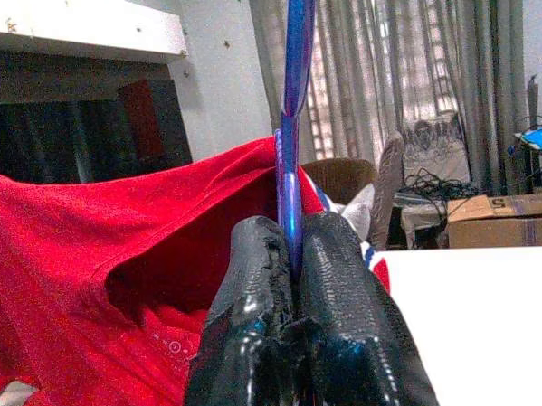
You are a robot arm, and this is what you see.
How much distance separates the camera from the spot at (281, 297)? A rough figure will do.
Looks like 7 centimeters.
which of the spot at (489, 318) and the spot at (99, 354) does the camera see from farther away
The more distant is the spot at (489, 318).
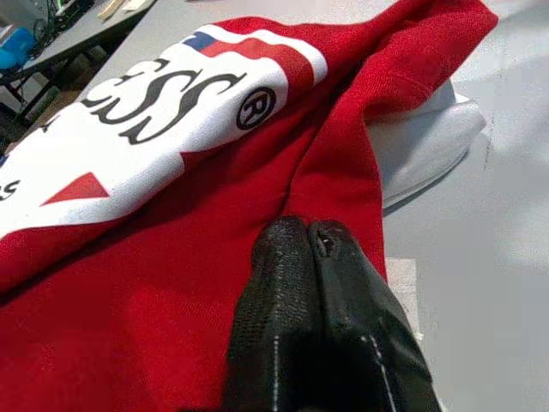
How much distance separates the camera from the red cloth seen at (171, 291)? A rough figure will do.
Looks like 10 centimeters.
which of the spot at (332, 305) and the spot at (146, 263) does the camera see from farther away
The more distant is the spot at (146, 263).
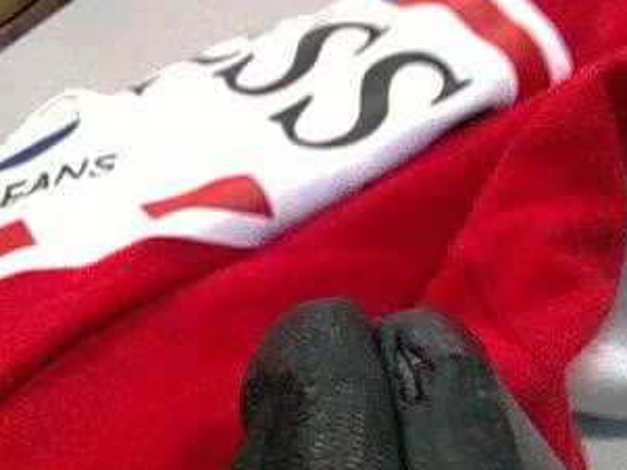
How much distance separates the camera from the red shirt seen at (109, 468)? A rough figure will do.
Looks like 12 centimeters.
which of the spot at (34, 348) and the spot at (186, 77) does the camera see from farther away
The more distant is the spot at (186, 77).
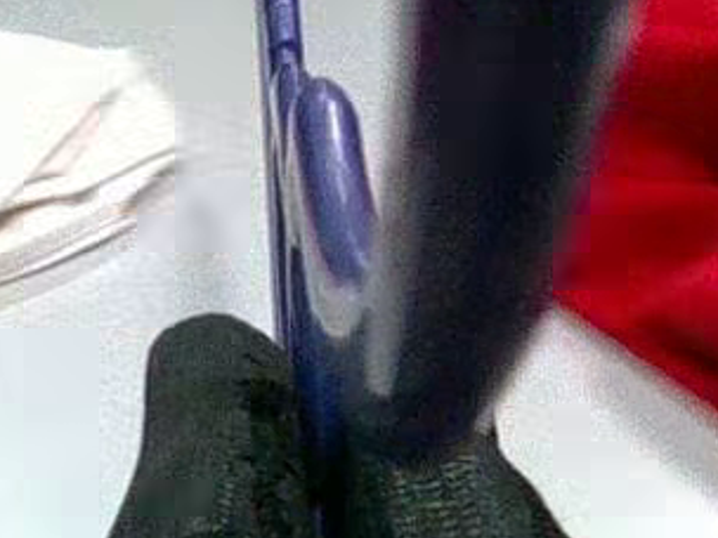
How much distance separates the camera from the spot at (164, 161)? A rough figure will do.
Looks like 40 centimeters.
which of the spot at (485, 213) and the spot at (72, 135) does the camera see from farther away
The more distant is the spot at (72, 135).
